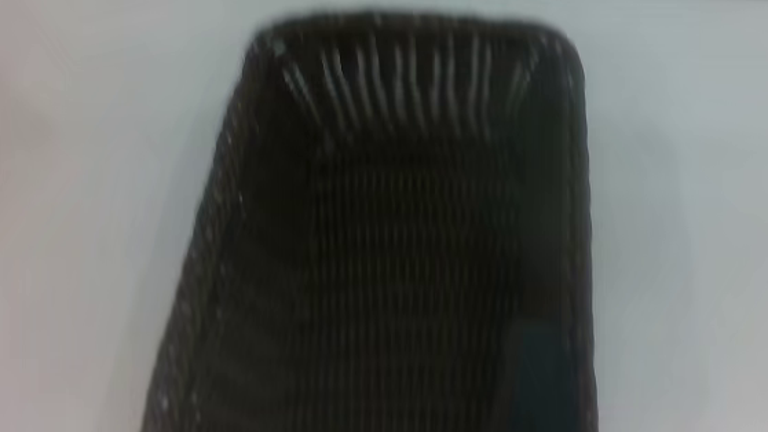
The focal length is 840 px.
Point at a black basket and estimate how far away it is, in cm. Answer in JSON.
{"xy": [394, 222], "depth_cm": 52.0}
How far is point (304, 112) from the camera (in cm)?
53.8
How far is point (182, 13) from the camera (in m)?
0.652
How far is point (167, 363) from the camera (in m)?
0.387
